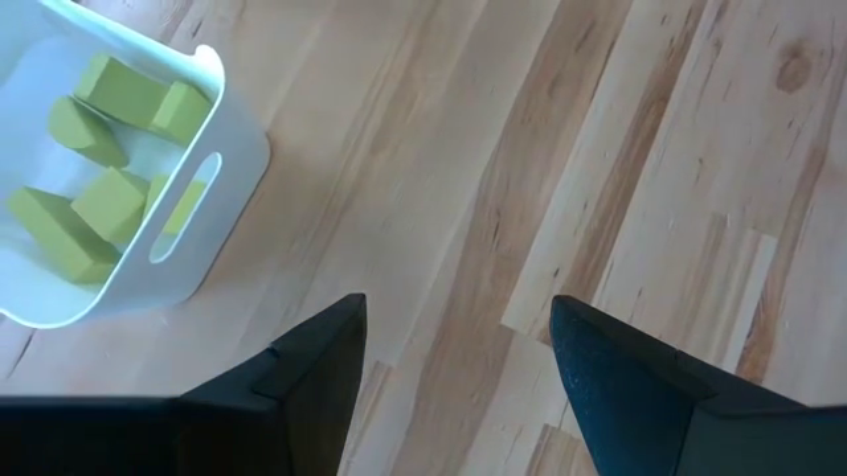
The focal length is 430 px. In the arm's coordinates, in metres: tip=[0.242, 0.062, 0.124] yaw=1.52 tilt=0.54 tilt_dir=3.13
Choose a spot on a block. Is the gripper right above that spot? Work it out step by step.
Block: at (84, 257)
Where the gripper would land: (451, 321)
Gap right in the image ≈ -0.192 m
Gap up in the image ≈ 0.031 m
Image right, in the arm's axes = (cos(yaw), sin(yaw)) = (cos(1.52), sin(1.52)) = (0.051, 0.999)
Image up, in the arm's axes = (-sin(yaw), cos(yaw)) = (-0.999, 0.051)
Move = gap right × image right + gap up × image up = -0.192 × (0.051, 0.999) + 0.031 × (-0.999, 0.051) = (-0.041, -0.190) m
Goal = tip + move = (0.242, 0.062) + (-0.041, -0.190) = (0.201, -0.128) m
Length of the move = √((-0.041)² + (-0.190)²) = 0.194 m
Lined up (within 0.02 m)? 0.194 ≥ 0.02, so no
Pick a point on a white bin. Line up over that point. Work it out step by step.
White bin: at (54, 33)
Where the gripper would land: (451, 321)
Gap right in the image ≈ -0.250 m
Gap up in the image ≈ 0.179 m
Image right, in the arm's axes = (cos(yaw), sin(yaw)) = (cos(1.52), sin(1.52)) = (0.051, 0.999)
Image up, in the arm's axes = (-sin(yaw), cos(yaw)) = (-0.999, 0.051)
Move = gap right × image right + gap up × image up = -0.250 × (0.051, 0.999) + 0.179 × (-0.999, 0.051) = (-0.192, -0.241) m
Goal = tip + move = (0.242, 0.062) + (-0.192, -0.241) = (0.050, -0.179) m
Length of the move = √((-0.192)² + (-0.241)²) = 0.308 m
Already lined up (within 0.02 m)? 0.308 ≥ 0.02, so no
